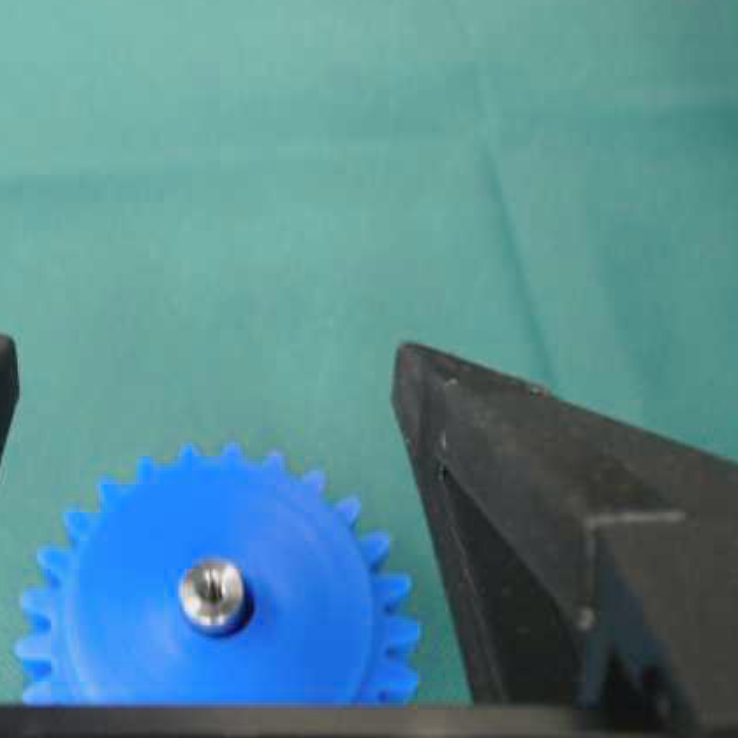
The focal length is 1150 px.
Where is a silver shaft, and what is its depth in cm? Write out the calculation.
Pixel: (215, 594)
Edges: (203, 563), (226, 633)
Size in the image = sqrt((226 - 203)**2 + (633 - 563)**2) = 74 px
Actual size ~ 1.3 cm
Distance from the camera = focal length * actual size / size in the image = 1150 * 1.3 / 74 = 20.2 cm
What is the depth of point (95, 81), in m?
0.339
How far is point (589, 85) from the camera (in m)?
0.338
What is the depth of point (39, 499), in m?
0.271
